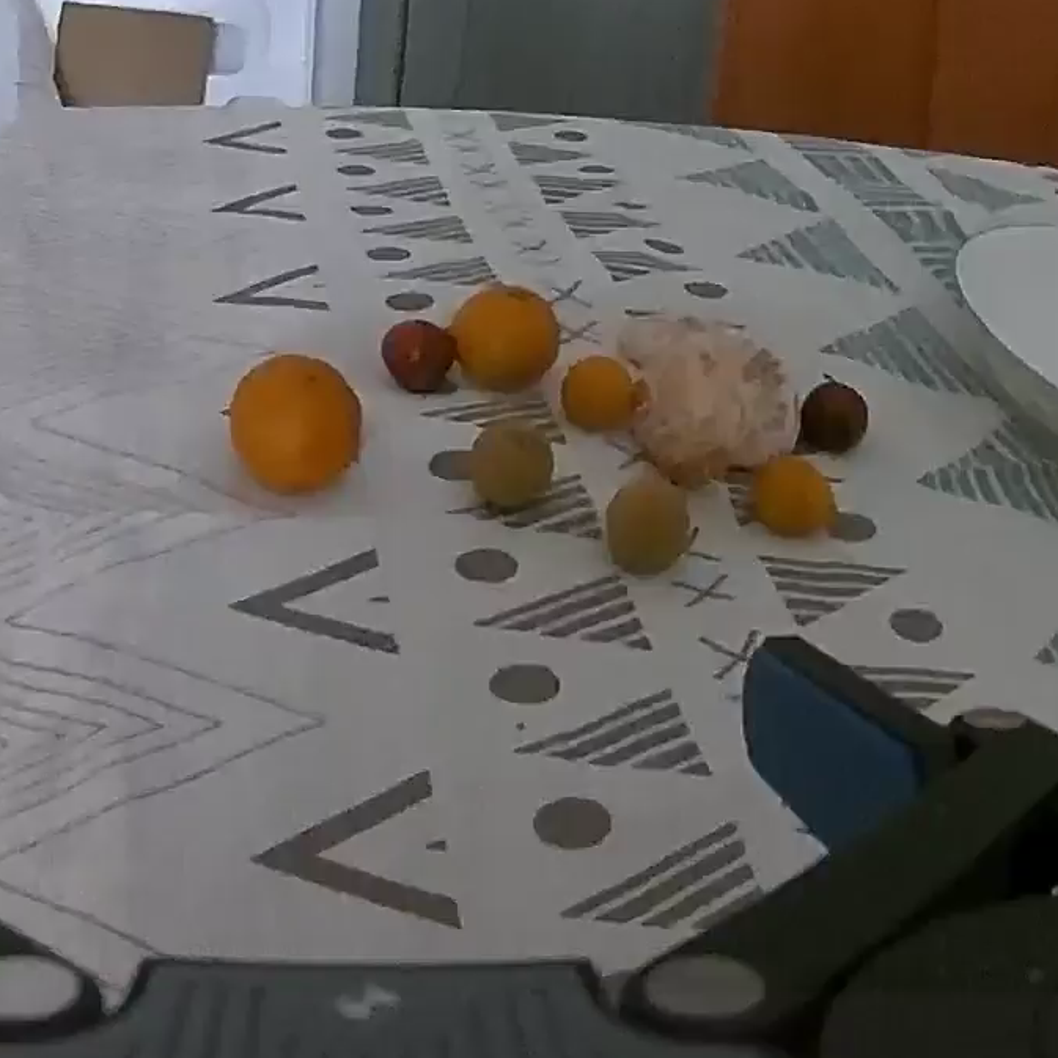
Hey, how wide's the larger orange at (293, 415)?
Close to 4.0 centimetres.

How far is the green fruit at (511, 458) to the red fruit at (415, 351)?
My estimate is 6.7 centimetres.

